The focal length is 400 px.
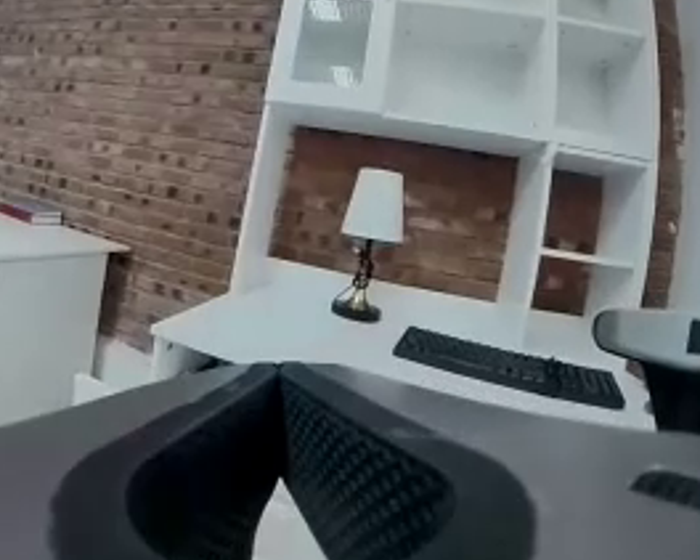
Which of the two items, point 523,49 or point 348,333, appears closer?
point 348,333

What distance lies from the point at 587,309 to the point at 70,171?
6.213 feet

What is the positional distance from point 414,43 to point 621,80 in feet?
2.03

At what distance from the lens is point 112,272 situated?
1.37 meters

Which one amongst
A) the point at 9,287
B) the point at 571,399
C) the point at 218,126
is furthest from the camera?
the point at 218,126

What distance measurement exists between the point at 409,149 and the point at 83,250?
1089 millimetres

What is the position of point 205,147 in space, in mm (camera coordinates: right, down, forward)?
(-498, -449, 1268)

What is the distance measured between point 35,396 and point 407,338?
1.11 m

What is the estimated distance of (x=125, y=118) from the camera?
50.28 inches

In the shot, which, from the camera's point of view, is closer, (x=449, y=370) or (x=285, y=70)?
(x=449, y=370)

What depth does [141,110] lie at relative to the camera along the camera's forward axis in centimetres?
126.8

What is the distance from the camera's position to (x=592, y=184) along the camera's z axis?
1.16m

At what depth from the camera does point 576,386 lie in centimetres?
73.5

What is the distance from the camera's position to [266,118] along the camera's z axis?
0.94m

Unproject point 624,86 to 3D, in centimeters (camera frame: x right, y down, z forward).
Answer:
(79.4, -48.7, 95.8)

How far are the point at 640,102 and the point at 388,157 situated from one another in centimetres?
73.1

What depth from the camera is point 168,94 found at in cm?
125.1

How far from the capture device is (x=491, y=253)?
1242 millimetres

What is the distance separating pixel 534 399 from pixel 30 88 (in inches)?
83.04

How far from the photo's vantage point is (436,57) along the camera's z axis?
3.577ft

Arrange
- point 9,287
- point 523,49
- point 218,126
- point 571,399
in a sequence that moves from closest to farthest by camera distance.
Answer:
1. point 571,399
2. point 9,287
3. point 523,49
4. point 218,126

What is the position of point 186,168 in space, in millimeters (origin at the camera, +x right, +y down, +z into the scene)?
(-570, -378, 1287)
